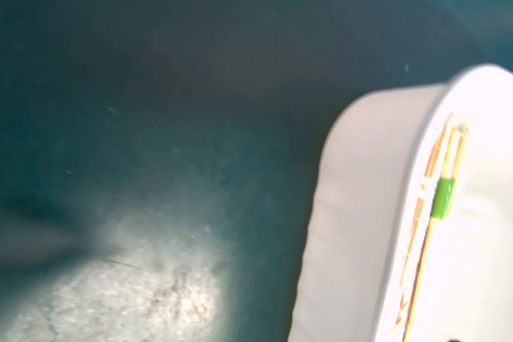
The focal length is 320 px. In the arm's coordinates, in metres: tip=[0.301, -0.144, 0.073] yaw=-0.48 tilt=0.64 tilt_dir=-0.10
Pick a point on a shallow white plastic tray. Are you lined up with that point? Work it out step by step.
Shallow white plastic tray: pixel (383, 134)
Spot straight below the gripper: (211, 249)
Gap right in the picture ≈ 0.057 m
Gap up in the picture ≈ 0.049 m
Picture right, in the arm's axes = (cos(yaw), sin(yaw)) = (cos(-0.48), sin(-0.48)) = (0.887, -0.462)
Picture up, in the arm's axes = (-sin(yaw), cos(yaw)) = (0.462, 0.887)
Move = gap right * picture right + gap up * picture up = 0.057 * (0.887, -0.462) + 0.049 * (0.462, 0.887) = (0.073, 0.017) m
Goal = tip + move = (0.301, -0.144) + (0.073, 0.017) = (0.374, -0.127) m
Distance to move = sqrt(0.073^2 + 0.017^2) = 0.075 m
Lined up (within 0.02 m)? 0.075 >= 0.02, so no
